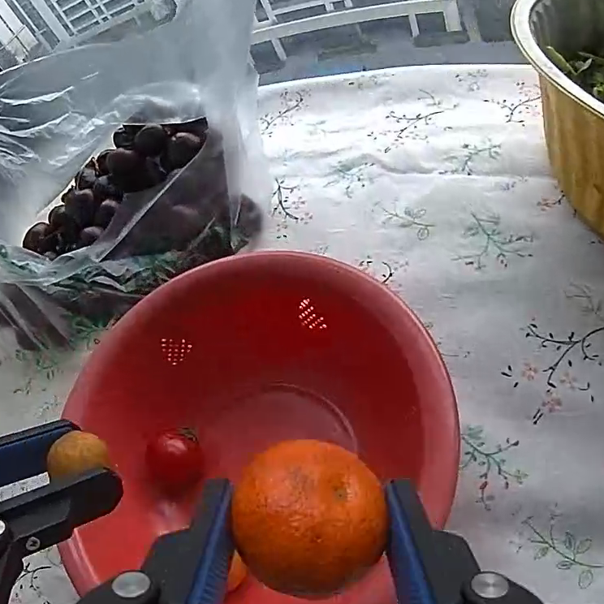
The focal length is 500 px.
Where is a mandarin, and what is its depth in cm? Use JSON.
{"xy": [308, 511], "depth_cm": 10.4}
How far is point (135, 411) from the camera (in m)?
0.261
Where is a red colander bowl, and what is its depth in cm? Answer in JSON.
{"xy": [254, 350], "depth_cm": 26.9}
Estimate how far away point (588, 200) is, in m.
0.237
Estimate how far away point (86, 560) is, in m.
0.202
